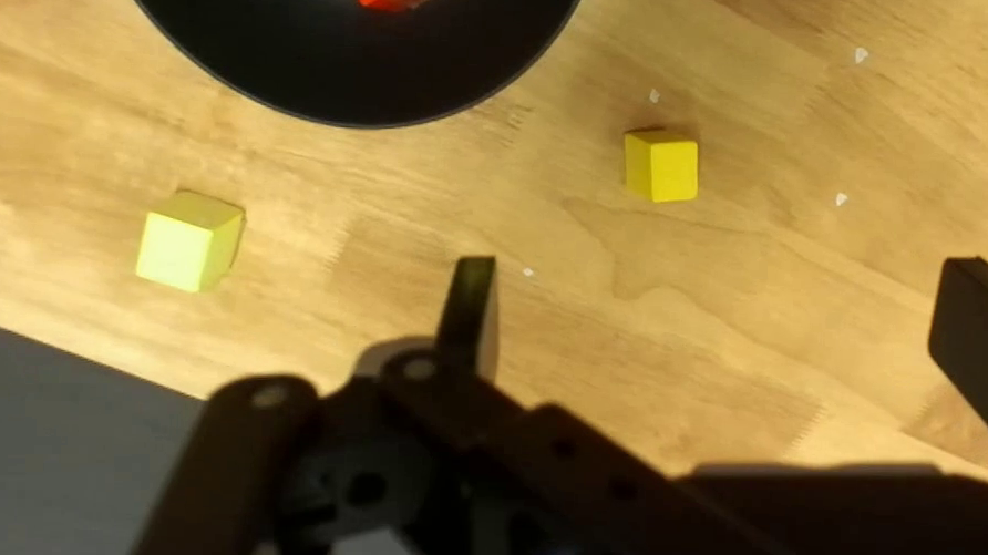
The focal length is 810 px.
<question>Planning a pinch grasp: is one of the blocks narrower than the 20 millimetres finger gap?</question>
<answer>No.</answer>
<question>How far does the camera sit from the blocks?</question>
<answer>Close to 358 millimetres.</answer>
